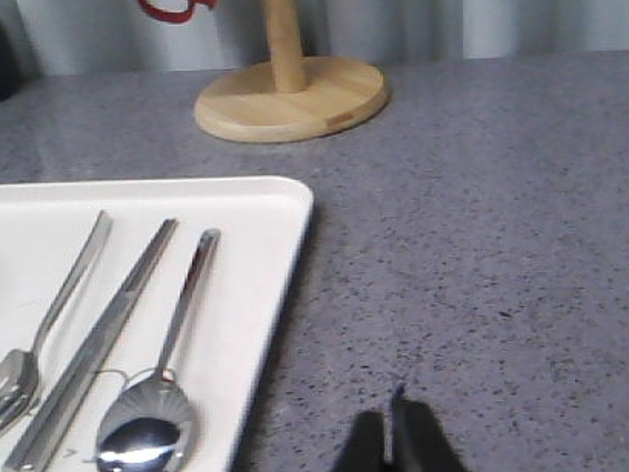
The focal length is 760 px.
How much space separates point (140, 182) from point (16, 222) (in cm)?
7.8

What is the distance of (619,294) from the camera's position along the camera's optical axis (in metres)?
0.350

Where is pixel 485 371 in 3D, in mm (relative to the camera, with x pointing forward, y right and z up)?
(318, 73, -58)

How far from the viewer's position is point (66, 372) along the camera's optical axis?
0.349 meters

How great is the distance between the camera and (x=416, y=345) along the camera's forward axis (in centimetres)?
33.9

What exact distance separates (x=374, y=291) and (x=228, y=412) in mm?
101

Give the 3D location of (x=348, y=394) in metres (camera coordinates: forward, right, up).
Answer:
(0.319, 0.014, -0.067)

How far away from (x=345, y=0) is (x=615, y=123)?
0.836 ft

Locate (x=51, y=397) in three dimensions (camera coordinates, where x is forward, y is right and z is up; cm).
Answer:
(33.7, -11.2, -7.0)

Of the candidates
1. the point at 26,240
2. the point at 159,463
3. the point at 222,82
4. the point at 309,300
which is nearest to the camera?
the point at 159,463

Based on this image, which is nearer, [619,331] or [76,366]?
[619,331]

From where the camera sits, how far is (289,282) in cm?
38.0

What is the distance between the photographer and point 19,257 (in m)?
0.448

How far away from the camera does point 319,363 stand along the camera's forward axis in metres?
0.338

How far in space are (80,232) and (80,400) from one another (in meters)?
0.149

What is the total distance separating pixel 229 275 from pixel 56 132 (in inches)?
10.54

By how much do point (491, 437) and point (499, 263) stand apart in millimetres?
119

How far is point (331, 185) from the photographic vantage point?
480 mm

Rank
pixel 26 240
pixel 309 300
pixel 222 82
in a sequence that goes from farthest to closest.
pixel 222 82 → pixel 26 240 → pixel 309 300

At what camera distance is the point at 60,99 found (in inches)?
26.09

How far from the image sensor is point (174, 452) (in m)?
0.299

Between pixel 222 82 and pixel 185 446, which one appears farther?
pixel 222 82

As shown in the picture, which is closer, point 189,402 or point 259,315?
point 189,402
